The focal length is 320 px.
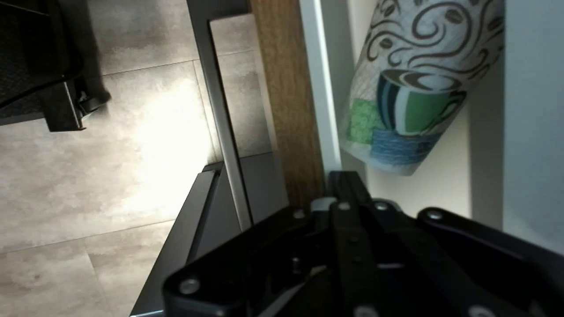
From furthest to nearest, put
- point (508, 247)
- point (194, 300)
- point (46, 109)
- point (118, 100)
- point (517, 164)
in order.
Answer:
point (118, 100)
point (46, 109)
point (517, 164)
point (508, 247)
point (194, 300)

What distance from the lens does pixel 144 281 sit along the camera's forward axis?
3.585 feet

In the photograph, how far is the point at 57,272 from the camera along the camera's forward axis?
1.051 metres

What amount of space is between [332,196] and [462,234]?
6.0 cm

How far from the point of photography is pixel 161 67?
912mm

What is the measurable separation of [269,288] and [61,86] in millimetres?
876

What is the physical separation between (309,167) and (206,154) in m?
0.872

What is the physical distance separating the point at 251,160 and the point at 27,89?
22.03 inches

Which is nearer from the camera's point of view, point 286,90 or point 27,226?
point 286,90

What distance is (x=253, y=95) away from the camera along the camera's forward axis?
0.948m

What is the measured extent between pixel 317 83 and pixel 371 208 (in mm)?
67

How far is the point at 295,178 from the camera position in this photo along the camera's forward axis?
6.55 inches

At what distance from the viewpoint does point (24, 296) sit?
106.1cm

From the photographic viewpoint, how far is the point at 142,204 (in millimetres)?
1024

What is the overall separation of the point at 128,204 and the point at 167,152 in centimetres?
21.2

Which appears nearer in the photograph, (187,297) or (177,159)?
(187,297)

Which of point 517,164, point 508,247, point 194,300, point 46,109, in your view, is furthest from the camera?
point 46,109

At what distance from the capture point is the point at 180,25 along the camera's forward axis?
885 mm

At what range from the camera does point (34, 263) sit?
1035mm

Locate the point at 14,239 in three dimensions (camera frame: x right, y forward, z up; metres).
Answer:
(-0.838, 1.006, -0.249)

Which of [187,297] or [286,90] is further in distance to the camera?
[286,90]

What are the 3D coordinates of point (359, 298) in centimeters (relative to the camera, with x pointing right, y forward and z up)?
(1.7, 7.2, -3.1)

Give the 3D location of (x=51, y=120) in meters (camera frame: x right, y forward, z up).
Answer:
(-0.571, 0.793, 0.097)
